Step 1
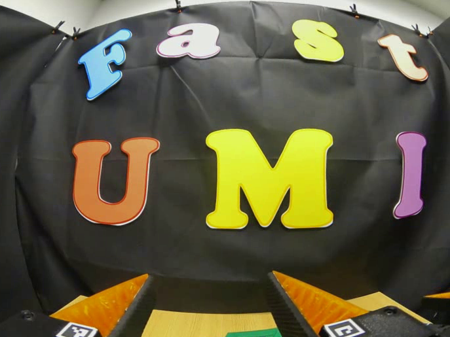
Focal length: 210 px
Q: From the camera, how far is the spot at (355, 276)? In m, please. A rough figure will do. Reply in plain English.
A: Relative to the camera, the spot at (355, 276) sits at a depth of 0.48 metres.
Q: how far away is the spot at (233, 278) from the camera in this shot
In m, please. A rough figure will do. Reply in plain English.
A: The distance between the camera and the spot at (233, 278) comes out to 0.49 metres.
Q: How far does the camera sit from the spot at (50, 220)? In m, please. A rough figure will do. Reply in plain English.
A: Relative to the camera, the spot at (50, 220) sits at a depth of 0.49 metres.
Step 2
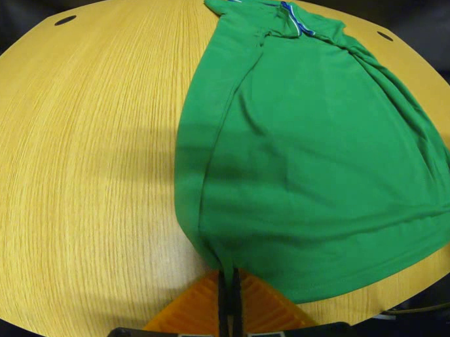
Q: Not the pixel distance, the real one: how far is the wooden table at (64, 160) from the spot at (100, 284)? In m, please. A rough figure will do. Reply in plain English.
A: Between the wooden table at (64, 160) and the spot at (100, 284), the distance is 0.11 metres.
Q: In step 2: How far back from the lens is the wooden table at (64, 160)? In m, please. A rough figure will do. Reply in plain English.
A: The z-distance from the camera to the wooden table at (64, 160) is 0.13 metres.
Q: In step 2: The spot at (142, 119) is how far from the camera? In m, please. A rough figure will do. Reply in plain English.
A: Measured from the camera, the spot at (142, 119) is 0.16 metres away.
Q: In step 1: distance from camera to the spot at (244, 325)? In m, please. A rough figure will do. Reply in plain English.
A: The distance between the camera and the spot at (244, 325) comes out to 0.42 metres.
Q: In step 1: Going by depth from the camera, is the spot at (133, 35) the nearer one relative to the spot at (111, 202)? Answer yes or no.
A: no
